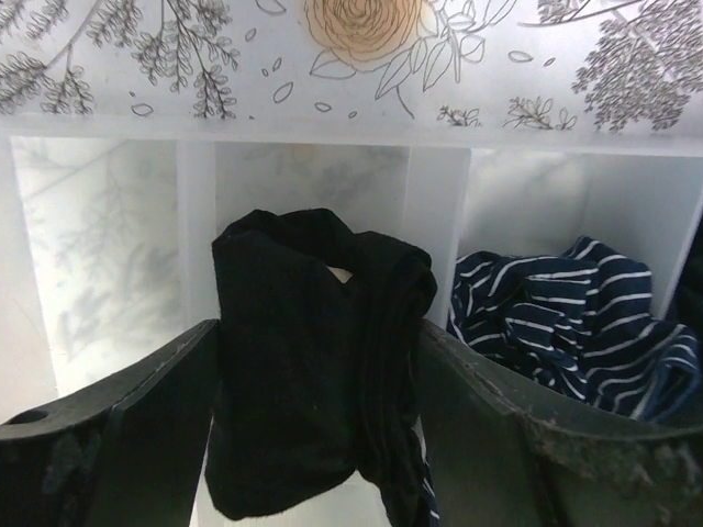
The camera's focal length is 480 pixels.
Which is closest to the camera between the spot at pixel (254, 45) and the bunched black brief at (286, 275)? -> The bunched black brief at (286, 275).
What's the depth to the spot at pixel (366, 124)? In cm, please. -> 17.4 centimeters.
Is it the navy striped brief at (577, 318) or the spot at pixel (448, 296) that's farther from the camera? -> The spot at pixel (448, 296).
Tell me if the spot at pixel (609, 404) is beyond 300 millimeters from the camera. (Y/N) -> N.
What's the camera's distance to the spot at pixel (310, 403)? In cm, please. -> 14.0 centimeters.
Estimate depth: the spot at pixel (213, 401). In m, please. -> 0.144 meters.
